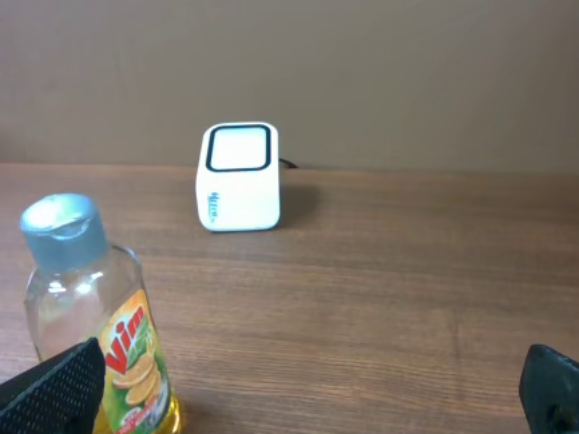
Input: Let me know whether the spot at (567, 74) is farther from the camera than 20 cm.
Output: Yes.
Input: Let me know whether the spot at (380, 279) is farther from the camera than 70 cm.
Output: No.
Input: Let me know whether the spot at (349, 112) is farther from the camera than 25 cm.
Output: Yes.
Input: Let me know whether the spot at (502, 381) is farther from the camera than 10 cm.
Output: Yes.
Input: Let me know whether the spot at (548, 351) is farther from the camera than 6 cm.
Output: Yes.
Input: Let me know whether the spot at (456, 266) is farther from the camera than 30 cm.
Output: Yes.
